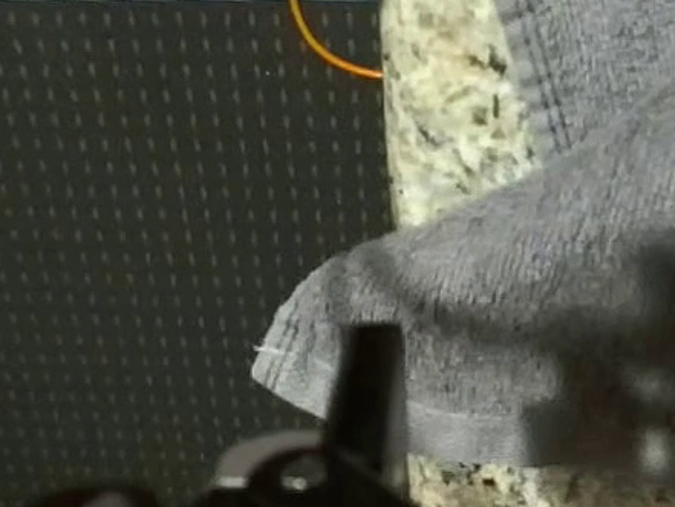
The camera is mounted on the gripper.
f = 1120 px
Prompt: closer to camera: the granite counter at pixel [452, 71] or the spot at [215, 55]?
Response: When the granite counter at pixel [452, 71] and the spot at [215, 55] are compared by distance to the camera, the closer is the granite counter at pixel [452, 71].

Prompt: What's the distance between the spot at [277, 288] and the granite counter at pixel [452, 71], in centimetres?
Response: As the crow flies, the spot at [277, 288] to the granite counter at pixel [452, 71] is 118 cm.

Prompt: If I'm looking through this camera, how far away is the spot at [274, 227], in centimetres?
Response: In camera coordinates, the spot at [274, 227] has a depth of 140 cm.

